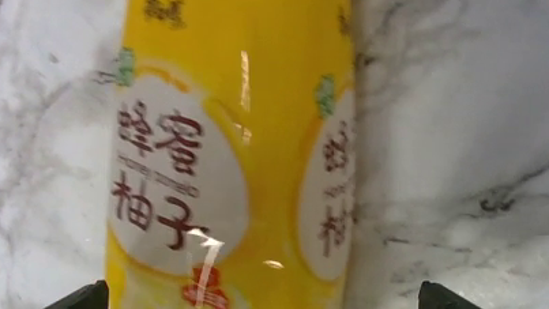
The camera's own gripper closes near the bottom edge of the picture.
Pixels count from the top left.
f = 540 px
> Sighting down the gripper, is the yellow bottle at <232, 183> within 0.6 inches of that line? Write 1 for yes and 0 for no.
0
